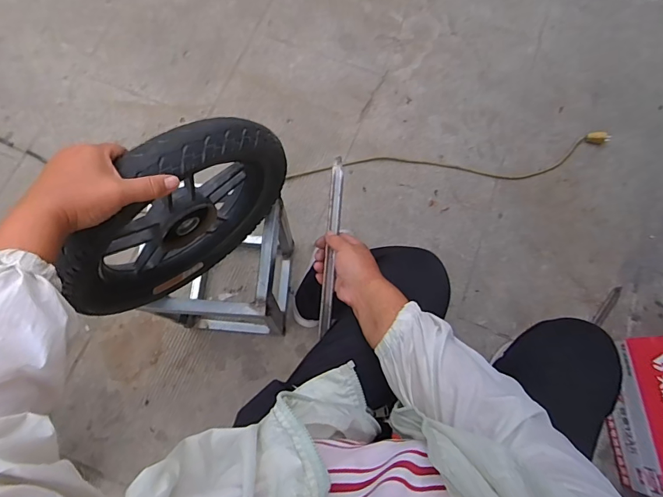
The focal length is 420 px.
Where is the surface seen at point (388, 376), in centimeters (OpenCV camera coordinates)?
(6.4, 14.5, 47.6)

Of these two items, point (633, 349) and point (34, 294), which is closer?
point (34, 294)

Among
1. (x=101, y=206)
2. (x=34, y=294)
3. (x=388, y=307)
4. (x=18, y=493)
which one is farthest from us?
(x=388, y=307)

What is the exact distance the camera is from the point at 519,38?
1.252m

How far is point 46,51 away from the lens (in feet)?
4.004

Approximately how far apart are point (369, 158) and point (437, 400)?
81.7 cm

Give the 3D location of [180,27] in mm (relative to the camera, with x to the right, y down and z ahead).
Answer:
(-450, -662, 1251)

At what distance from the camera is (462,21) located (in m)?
1.237

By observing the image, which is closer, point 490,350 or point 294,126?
point 490,350

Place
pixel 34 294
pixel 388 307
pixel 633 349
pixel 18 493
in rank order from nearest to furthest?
1. pixel 18 493
2. pixel 34 294
3. pixel 388 307
4. pixel 633 349

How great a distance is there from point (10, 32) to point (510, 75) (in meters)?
1.462

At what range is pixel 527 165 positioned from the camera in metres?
1.152

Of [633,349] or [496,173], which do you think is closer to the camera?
[633,349]

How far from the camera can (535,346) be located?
0.657 m

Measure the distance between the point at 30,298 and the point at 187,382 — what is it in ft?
2.339

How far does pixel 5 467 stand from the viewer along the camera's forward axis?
0.831ft

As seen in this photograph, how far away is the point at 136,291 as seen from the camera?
640 millimetres

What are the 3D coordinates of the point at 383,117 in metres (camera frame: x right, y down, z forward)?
(0.146, -0.366, 1.173)

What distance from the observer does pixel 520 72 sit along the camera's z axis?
121.1cm

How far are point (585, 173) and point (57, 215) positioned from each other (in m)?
1.251

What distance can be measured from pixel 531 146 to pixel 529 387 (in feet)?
2.422

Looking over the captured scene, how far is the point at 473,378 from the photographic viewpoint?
41.6cm

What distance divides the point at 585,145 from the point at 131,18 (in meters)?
1.361
